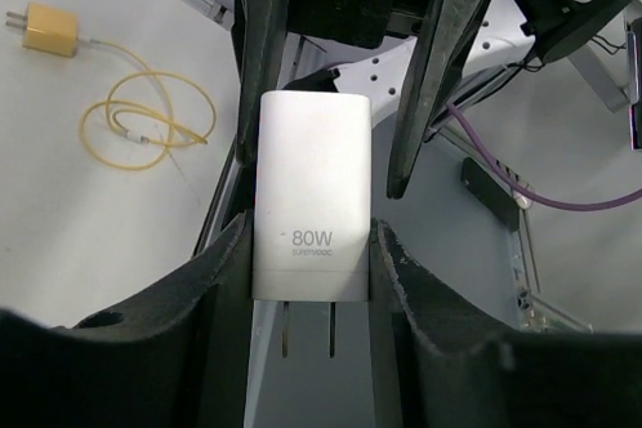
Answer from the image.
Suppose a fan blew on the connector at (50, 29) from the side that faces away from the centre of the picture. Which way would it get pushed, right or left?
right
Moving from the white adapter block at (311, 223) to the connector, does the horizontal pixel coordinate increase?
no
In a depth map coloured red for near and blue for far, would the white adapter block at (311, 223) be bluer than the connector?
no
